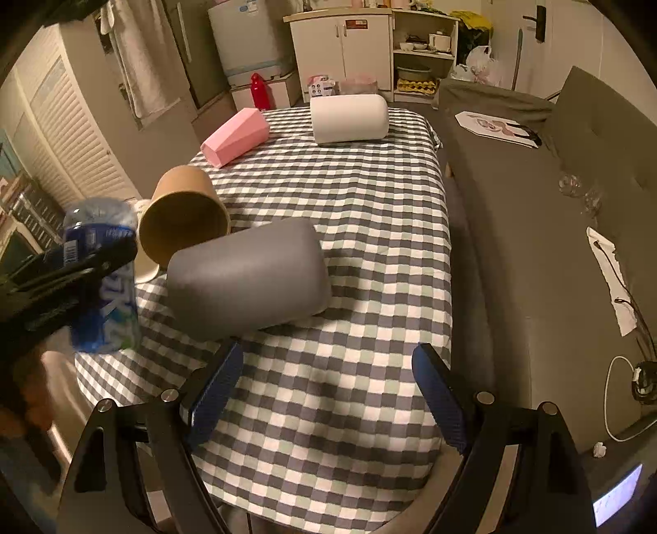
Does nudging the white cup at (349, 117) on its right side, as the camera sees it, move it closer or farther, relative to the pink faceted cup at (235, 137)?
Closer
Does the white cup at (349, 117) fall short of being as far from the camera as the grey cup at (246, 279)?
No
If this photo were cut into a left photo and a right photo, which one, right or left, would the brown paper cup at (180, 218) mostly be missing from?
Right
With col = int(2 * x / width), which index would the brown paper cup at (180, 218) get, column 0 or column 1?
Column 0
Switching sharp focus from the white cup at (349, 117) to the grey cup at (246, 279), should the focus distance move nearer or farther?
Nearer
In a pixel editor, which arrow, left or right, would you hold to drag a marker placed on the white cup at (349, 117) over to the pink faceted cup at (235, 137)?
Left
